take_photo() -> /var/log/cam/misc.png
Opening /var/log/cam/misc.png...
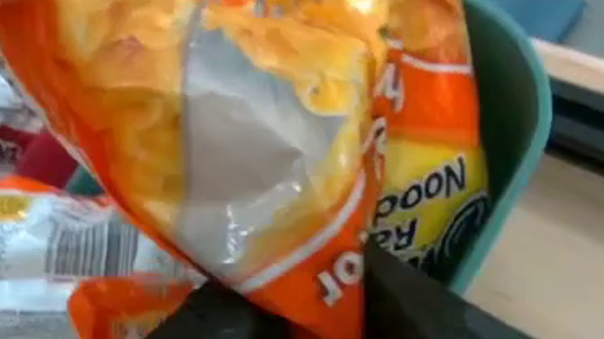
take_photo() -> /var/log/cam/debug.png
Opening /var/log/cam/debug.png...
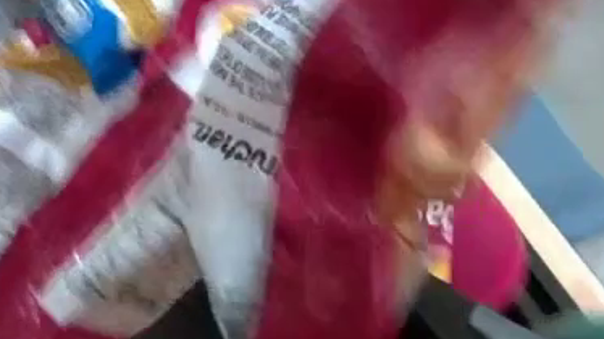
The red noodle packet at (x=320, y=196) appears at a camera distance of 0.073 m.
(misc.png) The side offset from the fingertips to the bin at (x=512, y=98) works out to 0.051 m right.
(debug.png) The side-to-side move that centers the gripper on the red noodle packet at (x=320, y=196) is 0.004 m left.
